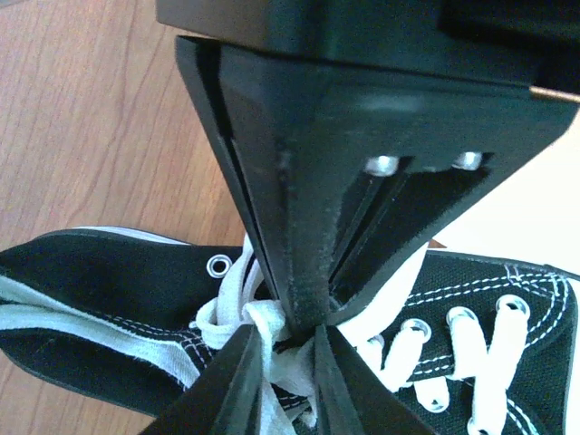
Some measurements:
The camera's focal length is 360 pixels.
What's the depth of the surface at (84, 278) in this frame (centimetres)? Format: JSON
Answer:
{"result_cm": 12.5}
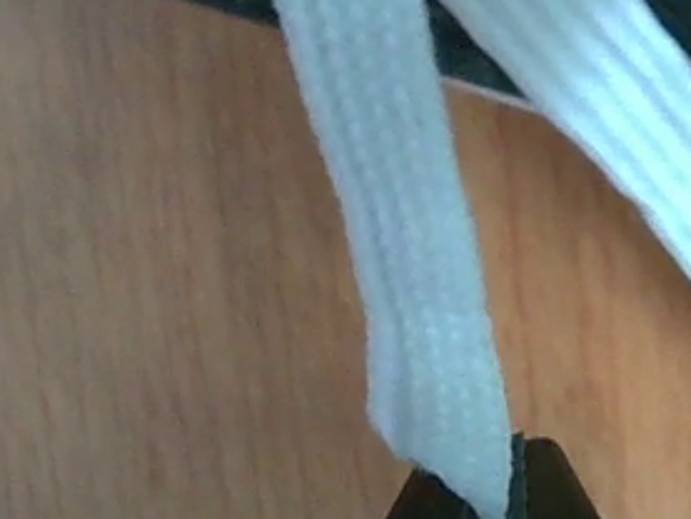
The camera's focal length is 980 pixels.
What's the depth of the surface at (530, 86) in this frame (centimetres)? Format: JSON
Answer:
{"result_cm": 7.3}
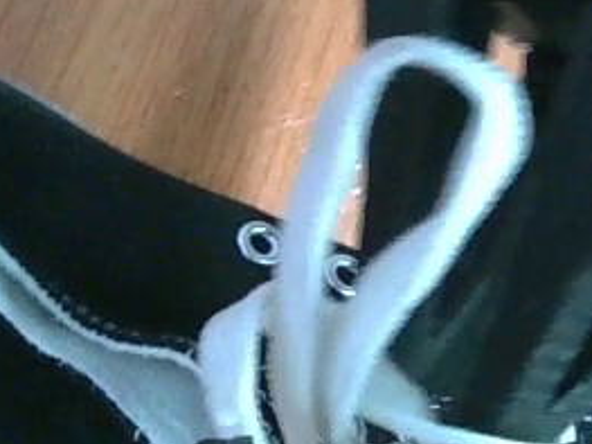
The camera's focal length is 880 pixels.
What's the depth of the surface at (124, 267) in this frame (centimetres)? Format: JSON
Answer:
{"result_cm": 15.1}
